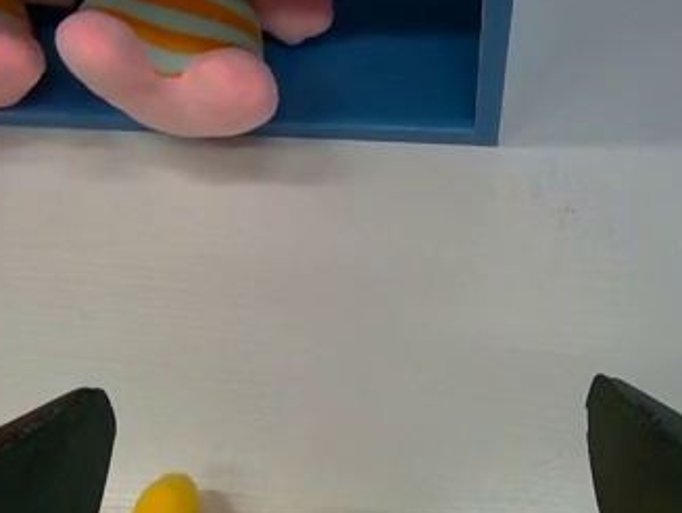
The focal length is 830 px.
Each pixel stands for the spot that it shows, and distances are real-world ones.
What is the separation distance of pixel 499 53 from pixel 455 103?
63 mm

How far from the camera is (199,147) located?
1.420 ft

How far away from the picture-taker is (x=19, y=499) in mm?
112

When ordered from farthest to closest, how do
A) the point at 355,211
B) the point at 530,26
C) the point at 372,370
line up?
the point at 530,26 → the point at 355,211 → the point at 372,370

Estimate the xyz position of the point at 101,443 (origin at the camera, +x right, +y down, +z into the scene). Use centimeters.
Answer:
(-4.2, 3.3, 14.4)

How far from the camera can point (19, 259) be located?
414mm

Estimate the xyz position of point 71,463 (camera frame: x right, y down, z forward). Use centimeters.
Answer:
(-4.2, 3.3, 13.0)

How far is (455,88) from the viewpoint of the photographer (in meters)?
0.415

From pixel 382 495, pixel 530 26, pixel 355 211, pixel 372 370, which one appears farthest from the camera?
pixel 530 26

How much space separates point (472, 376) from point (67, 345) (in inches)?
7.42

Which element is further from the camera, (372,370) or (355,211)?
(355,211)

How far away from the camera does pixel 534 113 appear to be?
42.1cm

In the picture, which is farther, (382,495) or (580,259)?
(580,259)

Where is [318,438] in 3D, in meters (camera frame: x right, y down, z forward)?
(-0.010, 0.080, 0.357)

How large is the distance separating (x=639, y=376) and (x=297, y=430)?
5.97 inches

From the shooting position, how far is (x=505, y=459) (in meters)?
0.344

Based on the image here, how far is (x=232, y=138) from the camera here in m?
0.432

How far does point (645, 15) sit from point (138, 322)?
308mm

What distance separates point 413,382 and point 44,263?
0.628ft

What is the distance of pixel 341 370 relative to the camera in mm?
370

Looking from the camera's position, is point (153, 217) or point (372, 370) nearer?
point (372, 370)

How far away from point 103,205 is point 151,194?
25 mm

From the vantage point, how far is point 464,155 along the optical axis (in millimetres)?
414
